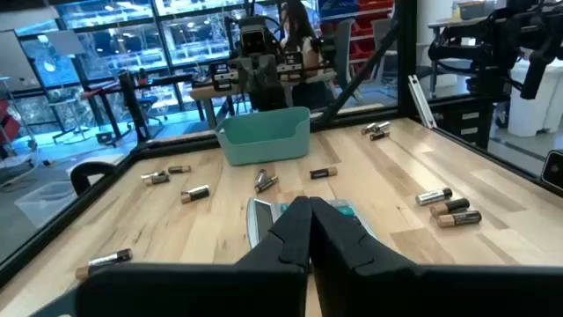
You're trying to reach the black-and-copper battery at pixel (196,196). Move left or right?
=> left
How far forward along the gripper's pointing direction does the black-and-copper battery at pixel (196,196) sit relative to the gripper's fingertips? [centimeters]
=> 28.4
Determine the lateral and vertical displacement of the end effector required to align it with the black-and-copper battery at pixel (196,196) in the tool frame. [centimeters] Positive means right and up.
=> -14.2, -13.9
